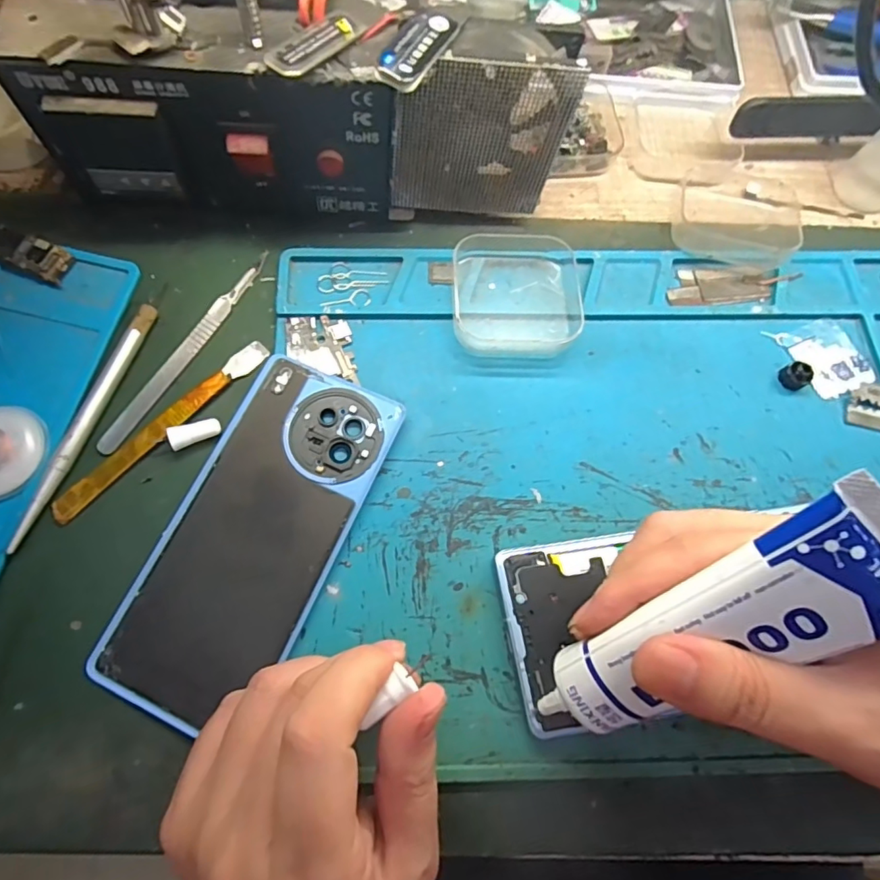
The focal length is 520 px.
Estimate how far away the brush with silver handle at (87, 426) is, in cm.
24.4
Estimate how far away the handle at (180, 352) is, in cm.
26.3
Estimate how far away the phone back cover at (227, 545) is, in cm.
23.2
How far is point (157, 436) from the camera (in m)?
0.246
